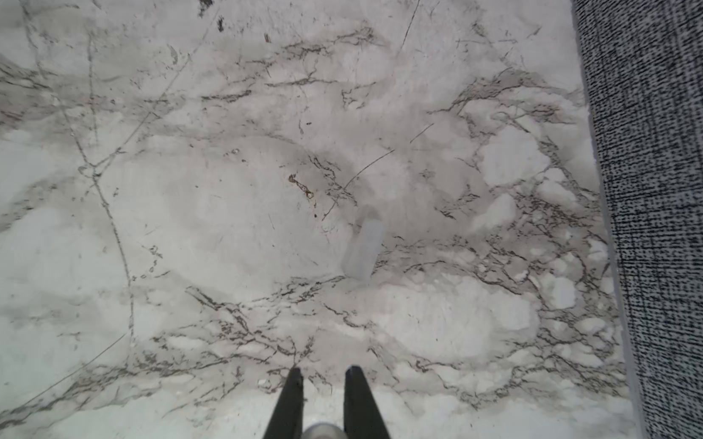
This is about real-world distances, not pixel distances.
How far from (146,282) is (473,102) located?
0.240m

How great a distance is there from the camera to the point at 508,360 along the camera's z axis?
0.198 meters

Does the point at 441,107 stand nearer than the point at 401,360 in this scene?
No

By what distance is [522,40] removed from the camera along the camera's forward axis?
0.763 feet

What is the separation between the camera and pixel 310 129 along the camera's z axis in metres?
0.182

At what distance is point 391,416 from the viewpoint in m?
0.174

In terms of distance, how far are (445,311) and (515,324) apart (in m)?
0.053

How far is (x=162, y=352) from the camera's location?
0.479 feet

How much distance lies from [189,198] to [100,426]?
4.71 inches

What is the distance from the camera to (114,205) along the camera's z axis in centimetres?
14.8

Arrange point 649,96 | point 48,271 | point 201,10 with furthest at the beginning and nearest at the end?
point 649,96
point 201,10
point 48,271

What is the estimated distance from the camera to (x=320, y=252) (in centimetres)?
17.4

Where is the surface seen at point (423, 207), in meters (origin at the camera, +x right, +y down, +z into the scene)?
(0.048, -0.008, 0.196)

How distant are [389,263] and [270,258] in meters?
0.075

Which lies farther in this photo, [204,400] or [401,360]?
[401,360]

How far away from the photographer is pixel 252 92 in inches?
6.90

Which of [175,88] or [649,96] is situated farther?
[649,96]

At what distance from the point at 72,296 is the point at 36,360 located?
1.28 inches

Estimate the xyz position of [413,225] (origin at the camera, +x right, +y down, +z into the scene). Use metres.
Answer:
(0.040, 0.003, 0.192)

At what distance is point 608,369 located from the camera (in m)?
0.217

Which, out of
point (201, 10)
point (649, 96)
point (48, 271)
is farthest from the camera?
point (649, 96)

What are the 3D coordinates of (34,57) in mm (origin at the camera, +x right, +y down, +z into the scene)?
(-178, -85, 146)

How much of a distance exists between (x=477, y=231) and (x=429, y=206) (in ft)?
0.128
